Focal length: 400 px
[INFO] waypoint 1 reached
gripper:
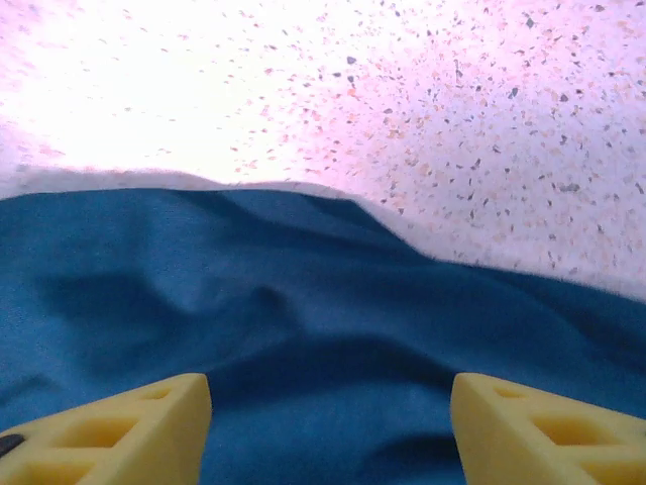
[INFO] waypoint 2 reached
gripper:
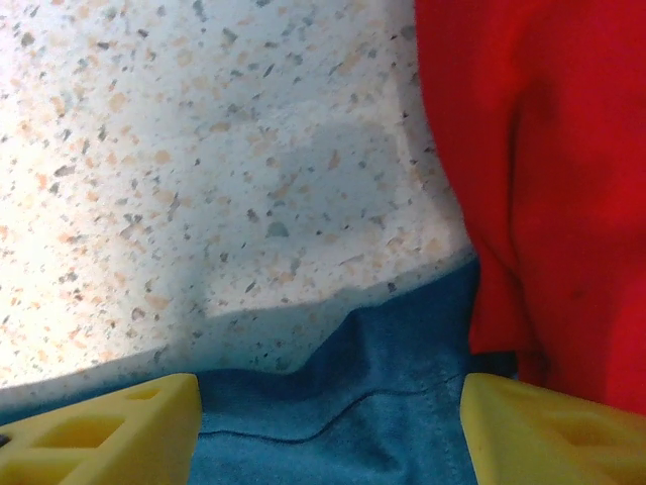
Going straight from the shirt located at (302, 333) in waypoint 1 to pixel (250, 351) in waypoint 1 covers 0.8 inches.
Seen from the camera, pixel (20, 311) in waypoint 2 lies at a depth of 4.1 inches.
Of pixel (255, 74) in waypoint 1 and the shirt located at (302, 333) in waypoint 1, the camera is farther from pixel (255, 74) in waypoint 1.
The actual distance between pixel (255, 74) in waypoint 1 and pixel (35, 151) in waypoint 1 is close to 4.7 inches.
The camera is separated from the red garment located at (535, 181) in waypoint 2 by 2.8 inches.
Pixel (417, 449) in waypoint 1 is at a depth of 5.3 inches.
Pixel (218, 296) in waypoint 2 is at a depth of 4.0 inches.
